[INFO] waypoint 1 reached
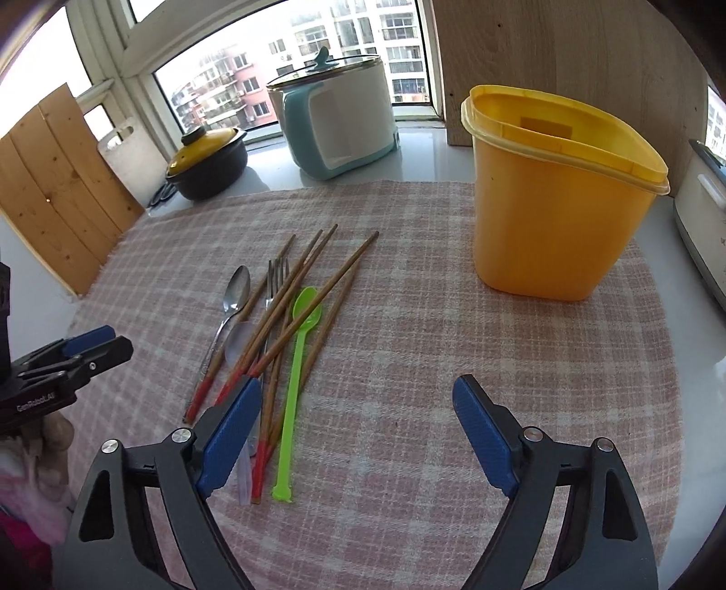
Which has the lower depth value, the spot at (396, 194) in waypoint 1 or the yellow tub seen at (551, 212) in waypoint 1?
The yellow tub seen at (551, 212) in waypoint 1.

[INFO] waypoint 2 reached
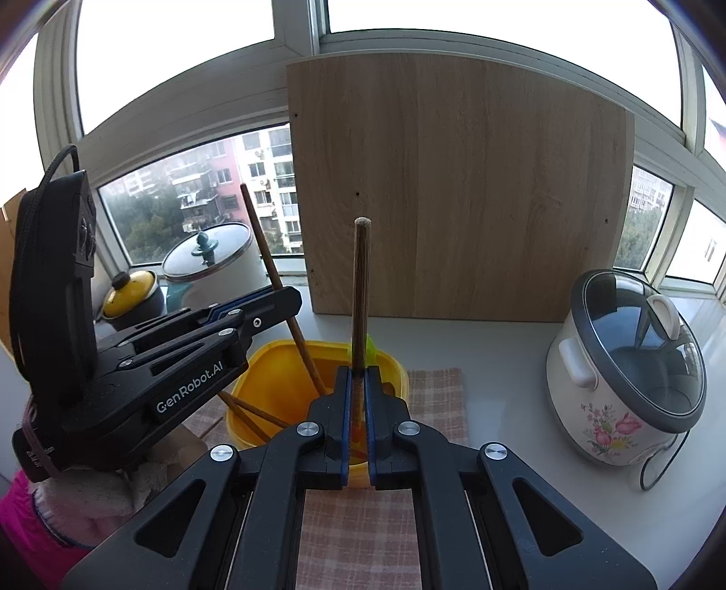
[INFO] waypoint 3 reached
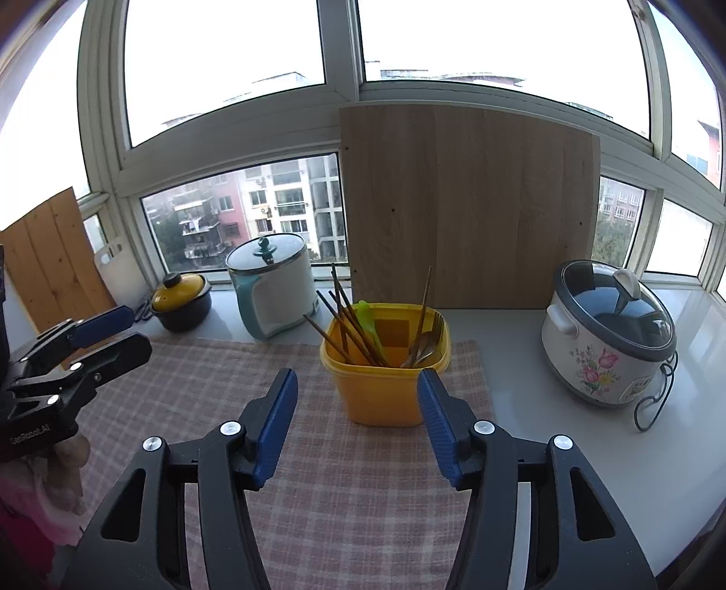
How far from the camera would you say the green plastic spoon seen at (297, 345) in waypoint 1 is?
216 mm.

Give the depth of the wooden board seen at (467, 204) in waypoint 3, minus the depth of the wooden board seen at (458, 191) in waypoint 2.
128 mm.

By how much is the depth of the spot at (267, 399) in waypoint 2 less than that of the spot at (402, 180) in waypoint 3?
210 mm.

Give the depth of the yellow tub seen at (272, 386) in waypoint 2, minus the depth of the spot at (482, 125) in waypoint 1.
151 mm.

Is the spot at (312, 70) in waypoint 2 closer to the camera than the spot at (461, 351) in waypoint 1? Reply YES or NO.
NO.

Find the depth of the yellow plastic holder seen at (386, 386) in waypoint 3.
290 mm.

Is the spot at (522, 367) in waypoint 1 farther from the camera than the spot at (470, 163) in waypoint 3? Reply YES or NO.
NO.

